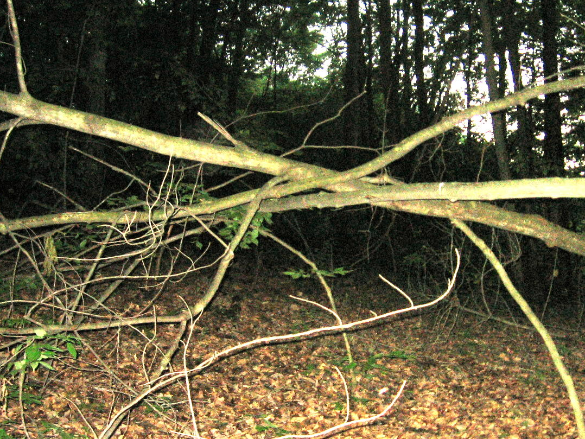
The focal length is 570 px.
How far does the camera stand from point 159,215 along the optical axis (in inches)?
196

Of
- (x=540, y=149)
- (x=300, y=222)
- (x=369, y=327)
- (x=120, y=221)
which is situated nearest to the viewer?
(x=120, y=221)

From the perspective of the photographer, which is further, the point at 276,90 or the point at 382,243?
the point at 276,90

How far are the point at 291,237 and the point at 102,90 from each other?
5.63 meters

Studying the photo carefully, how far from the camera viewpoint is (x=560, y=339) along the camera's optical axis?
31.5 ft

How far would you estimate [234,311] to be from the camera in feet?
27.7

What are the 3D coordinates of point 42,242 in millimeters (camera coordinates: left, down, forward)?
(2924, 278, 6909)

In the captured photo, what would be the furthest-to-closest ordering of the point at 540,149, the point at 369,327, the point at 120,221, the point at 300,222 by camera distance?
1. the point at 540,149
2. the point at 300,222
3. the point at 369,327
4. the point at 120,221

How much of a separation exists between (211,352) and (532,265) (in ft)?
30.4

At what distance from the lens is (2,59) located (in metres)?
9.39

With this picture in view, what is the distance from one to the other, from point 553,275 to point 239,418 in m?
4.54

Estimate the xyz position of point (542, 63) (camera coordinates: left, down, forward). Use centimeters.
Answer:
(-740, -460, 1696)

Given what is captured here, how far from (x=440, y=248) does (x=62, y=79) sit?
8.30 metres

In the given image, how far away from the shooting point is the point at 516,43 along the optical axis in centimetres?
1607

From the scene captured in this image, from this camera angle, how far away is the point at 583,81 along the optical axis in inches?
173

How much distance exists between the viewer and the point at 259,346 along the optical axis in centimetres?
729

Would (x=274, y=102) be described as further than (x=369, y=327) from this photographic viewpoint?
Yes

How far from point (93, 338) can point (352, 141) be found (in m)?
9.22

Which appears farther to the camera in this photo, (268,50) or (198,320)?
(268,50)

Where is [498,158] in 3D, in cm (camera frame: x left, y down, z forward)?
(-423, -125, 1166)

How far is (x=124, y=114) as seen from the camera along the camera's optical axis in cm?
1084

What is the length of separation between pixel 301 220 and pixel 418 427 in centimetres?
789

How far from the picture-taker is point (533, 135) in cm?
1673
